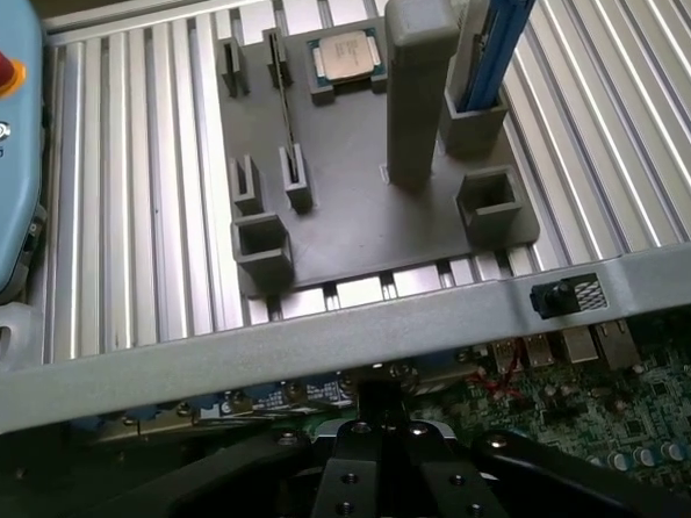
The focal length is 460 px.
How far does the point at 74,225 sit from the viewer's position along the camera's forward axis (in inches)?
13.42

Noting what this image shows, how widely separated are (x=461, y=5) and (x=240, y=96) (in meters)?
0.181

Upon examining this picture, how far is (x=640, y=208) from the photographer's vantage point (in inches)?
12.33

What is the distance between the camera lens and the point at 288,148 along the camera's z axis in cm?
32.0

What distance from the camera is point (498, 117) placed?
0.304 m

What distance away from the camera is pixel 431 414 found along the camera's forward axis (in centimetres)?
25.8

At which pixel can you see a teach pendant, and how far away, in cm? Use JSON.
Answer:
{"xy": [2, 149], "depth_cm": 32.2}

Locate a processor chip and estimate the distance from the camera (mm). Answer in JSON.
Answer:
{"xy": [346, 55], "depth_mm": 351}

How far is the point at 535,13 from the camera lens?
1.243 ft

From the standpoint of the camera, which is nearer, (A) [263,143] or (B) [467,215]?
(B) [467,215]

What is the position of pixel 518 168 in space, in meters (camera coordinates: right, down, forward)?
(0.124, -0.065, 0.327)

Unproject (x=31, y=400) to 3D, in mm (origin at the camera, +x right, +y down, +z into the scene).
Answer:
(-88, 40, 127)

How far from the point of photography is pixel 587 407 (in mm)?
252

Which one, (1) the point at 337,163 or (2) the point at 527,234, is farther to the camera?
(1) the point at 337,163

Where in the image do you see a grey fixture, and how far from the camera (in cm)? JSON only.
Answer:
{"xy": [358, 204], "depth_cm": 32.5}

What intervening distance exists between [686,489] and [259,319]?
258 mm

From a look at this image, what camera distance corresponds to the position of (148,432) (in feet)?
0.539

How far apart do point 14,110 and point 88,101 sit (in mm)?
61

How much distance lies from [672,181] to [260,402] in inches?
12.59

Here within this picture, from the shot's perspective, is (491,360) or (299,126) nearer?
(491,360)

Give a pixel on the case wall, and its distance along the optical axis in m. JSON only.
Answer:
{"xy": [322, 351], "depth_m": 0.126}
